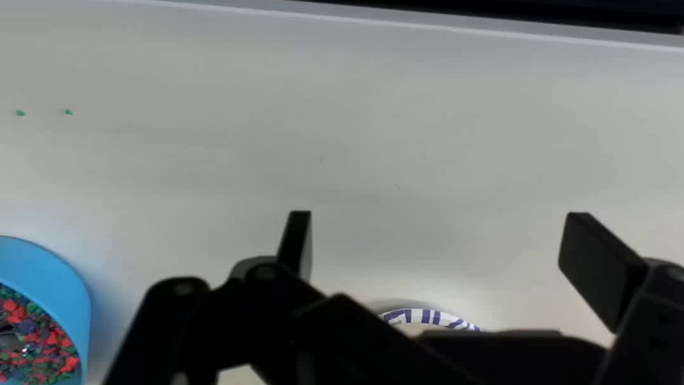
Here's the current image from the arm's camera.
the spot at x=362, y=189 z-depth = 0.34m
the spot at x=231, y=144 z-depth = 0.33m
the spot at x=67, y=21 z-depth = 0.29m
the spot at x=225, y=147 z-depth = 0.33m
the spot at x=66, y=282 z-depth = 0.37m
